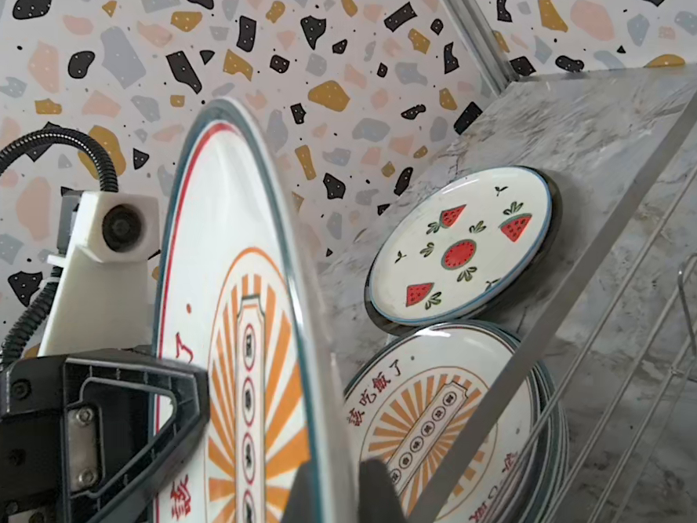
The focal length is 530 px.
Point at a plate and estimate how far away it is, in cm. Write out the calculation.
Pixel: (466, 241)
Opposite edges: (388, 320), (536, 171)
Span in pixels = √((536 − 388)² + (320 − 171)²) = 210 px
Physical span ≈ 20.8 cm
Distance = focal length × physical span ÷ span in pixels = 530 × 20.8 ÷ 210 = 52.5 cm
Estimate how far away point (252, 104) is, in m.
0.76
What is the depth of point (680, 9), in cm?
57.0
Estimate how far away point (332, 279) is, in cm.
70.6
